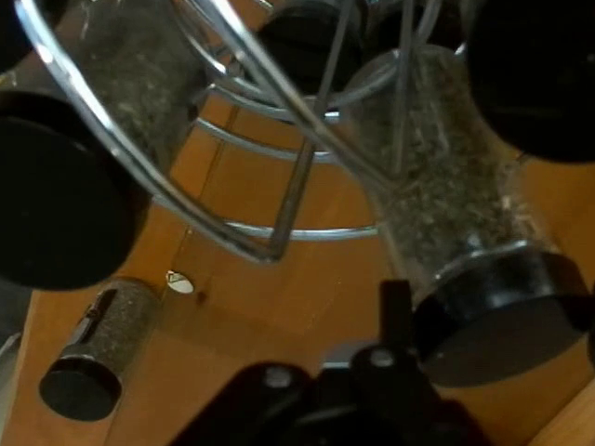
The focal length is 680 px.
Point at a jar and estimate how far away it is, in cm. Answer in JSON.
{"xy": [475, 256], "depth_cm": 15.7}
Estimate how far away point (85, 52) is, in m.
0.161
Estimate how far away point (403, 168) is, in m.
0.176
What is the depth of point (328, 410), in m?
0.118
